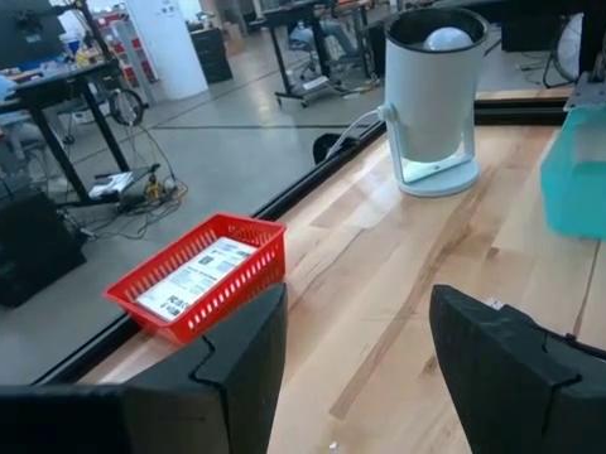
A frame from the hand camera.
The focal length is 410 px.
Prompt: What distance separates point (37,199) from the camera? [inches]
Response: 94.7 in.

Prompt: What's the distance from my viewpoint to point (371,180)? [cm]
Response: 74.4 cm.

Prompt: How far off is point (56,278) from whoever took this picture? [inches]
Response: 98.7 in.

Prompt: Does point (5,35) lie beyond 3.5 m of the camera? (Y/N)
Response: N.

